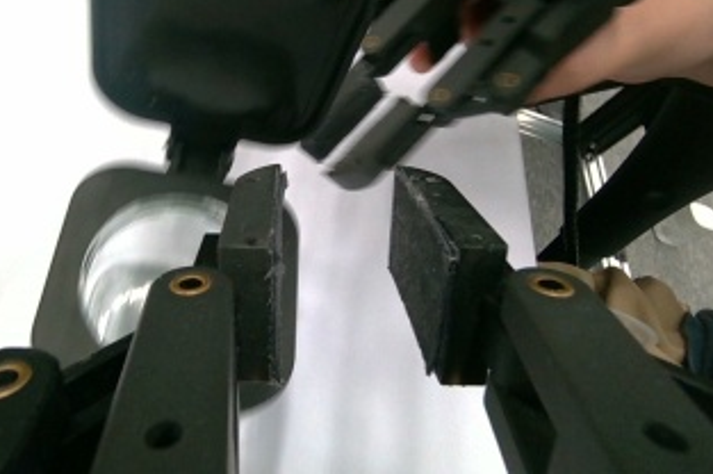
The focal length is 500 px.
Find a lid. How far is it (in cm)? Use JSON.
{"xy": [231, 14], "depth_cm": 12.8}
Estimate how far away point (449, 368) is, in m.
0.081
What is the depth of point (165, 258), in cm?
15.8
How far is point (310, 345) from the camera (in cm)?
23.5
